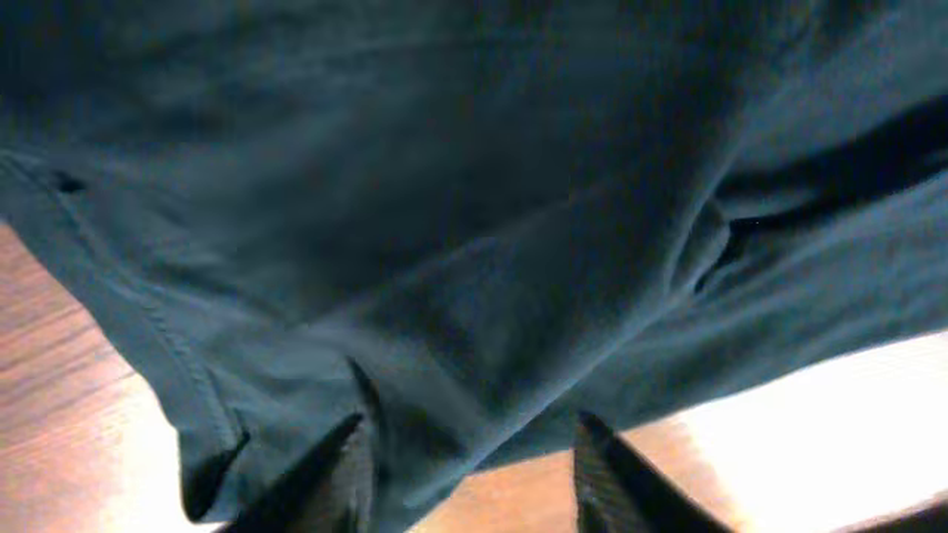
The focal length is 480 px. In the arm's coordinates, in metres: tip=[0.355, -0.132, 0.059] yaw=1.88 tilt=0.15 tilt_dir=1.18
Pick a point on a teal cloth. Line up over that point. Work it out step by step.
Teal cloth: at (489, 222)
Spot straight below the gripper: (450, 263)
Offset right in the image ≈ 0.011 m
Offset up in the image ≈ 0.012 m
Image right, in the arm's axes = (cos(yaw), sin(yaw)) = (cos(1.88), sin(1.88)) = (-0.304, 0.953)
Image up, in the arm's axes = (-sin(yaw), cos(yaw)) = (-0.953, -0.304)
Move = offset right * image right + offset up * image up = 0.011 * (-0.304, 0.953) + 0.012 * (-0.953, -0.304) = (-0.015, 0.007) m
New position = tip + move = (0.355, -0.132) + (-0.015, 0.007) = (0.340, -0.125) m
Distance to move = sqrt((-0.015)^2 + 0.007^2) = 0.017 m
Lined up to begin with (within 0.02 m)? 0.017 < 0.02, so yes
